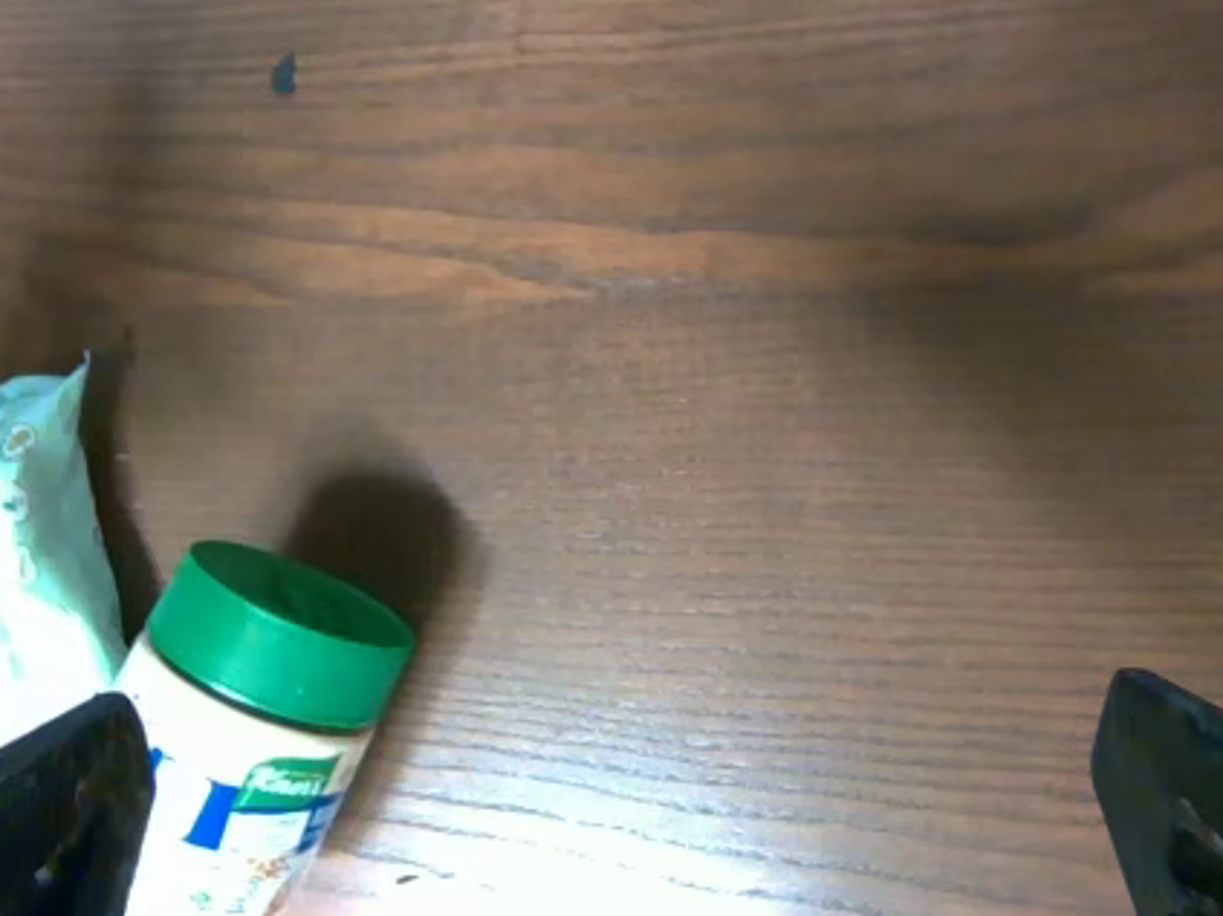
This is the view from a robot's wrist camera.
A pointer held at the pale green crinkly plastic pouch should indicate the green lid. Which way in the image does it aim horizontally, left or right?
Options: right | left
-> right
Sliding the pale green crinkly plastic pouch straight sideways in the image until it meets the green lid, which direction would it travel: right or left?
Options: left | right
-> right
